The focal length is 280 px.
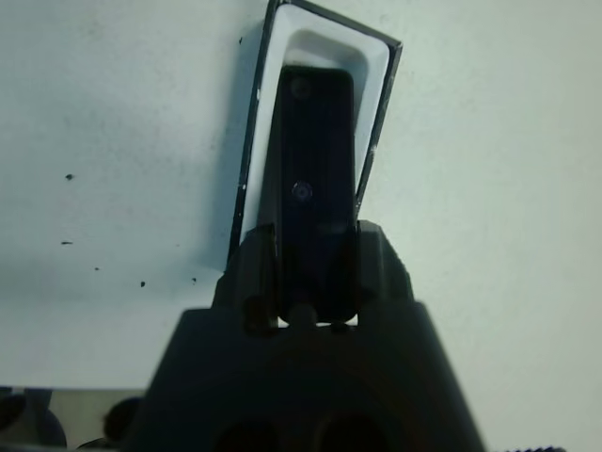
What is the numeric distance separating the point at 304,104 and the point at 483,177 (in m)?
0.122

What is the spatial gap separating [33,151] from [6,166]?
12 millimetres

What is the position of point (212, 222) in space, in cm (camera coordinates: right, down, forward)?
(-4.4, -0.9, 12.5)

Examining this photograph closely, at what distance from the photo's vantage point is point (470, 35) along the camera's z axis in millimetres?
134

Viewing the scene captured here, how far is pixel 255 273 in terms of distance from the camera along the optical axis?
83 mm

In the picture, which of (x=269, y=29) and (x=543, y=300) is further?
(x=543, y=300)

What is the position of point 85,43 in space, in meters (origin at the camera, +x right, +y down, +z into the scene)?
(-0.079, -0.069, 0.095)

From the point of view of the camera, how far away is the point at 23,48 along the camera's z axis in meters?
0.090

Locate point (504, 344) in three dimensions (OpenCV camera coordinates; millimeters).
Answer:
(151, 80, 216)

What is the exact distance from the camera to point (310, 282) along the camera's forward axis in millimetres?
95

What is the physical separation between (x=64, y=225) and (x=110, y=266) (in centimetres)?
2.3

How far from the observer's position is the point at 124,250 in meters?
0.119

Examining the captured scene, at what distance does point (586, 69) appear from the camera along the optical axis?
159 millimetres

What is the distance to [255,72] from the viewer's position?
0.360 ft

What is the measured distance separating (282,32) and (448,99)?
0.092 metres

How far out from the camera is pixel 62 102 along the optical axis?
3.86 inches

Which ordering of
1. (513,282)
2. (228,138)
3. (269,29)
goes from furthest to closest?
(513,282)
(228,138)
(269,29)

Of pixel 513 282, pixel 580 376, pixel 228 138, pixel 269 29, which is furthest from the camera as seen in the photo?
pixel 580 376

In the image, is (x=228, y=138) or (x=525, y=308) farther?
(x=525, y=308)

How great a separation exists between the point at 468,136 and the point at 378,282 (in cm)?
12.1

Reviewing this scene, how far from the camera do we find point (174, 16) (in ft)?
0.328

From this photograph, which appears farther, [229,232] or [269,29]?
[229,232]

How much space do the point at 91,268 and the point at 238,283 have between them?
8.1 cm
